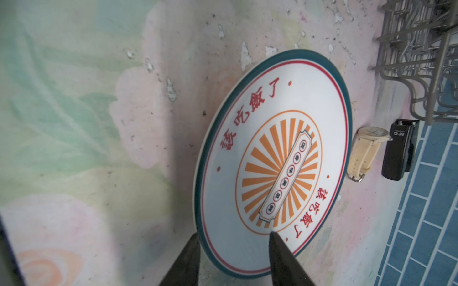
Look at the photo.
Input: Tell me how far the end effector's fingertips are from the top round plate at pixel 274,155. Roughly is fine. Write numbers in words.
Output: Seven centimetres.
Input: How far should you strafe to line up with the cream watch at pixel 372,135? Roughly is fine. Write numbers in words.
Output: Nineteen centimetres right.
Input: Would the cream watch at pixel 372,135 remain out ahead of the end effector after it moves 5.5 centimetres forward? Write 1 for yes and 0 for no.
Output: 1
